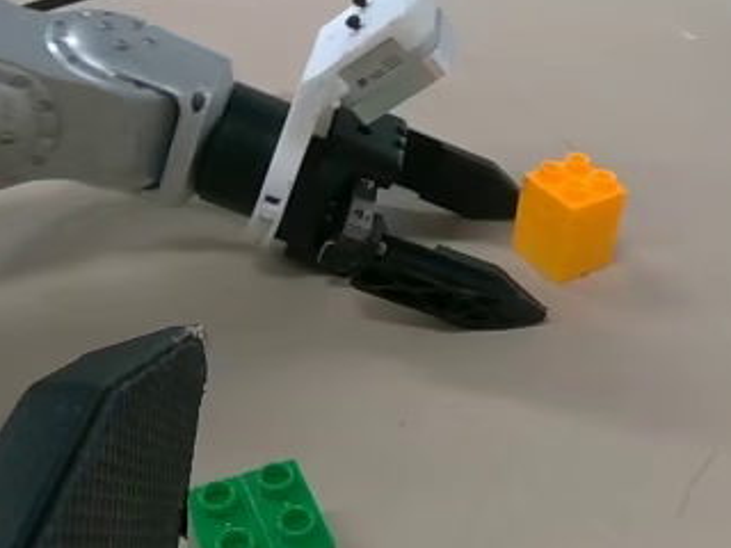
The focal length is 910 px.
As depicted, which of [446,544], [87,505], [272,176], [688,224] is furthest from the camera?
[688,224]

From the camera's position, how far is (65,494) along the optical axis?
0.218ft

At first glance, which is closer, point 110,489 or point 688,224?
point 110,489

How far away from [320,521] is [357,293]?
143mm

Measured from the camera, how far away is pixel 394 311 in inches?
13.79

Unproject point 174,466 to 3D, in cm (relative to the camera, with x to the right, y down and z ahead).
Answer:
(-1.8, 1.9, 9.1)

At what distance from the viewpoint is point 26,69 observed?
29.6 centimetres

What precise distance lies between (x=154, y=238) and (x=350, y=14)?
126mm

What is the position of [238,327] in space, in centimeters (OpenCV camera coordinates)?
(-4.5, 1.9, 33.6)

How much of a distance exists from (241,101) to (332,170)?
0.143ft

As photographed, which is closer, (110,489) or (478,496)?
(110,489)

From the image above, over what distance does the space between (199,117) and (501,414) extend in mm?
149

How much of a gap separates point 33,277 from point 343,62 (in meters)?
0.146

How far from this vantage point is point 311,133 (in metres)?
0.324

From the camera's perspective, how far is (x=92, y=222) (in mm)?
385

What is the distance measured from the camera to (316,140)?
0.328 m

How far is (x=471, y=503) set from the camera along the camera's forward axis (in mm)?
278

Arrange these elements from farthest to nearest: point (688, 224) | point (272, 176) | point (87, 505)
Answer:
point (688, 224) > point (272, 176) > point (87, 505)

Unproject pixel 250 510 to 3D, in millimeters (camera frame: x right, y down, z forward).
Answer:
(-28, 59, 229)

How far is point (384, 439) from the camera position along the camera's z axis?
0.297 meters

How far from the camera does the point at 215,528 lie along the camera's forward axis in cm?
22.4

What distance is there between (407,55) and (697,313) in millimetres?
159

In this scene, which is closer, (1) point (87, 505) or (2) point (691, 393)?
(1) point (87, 505)
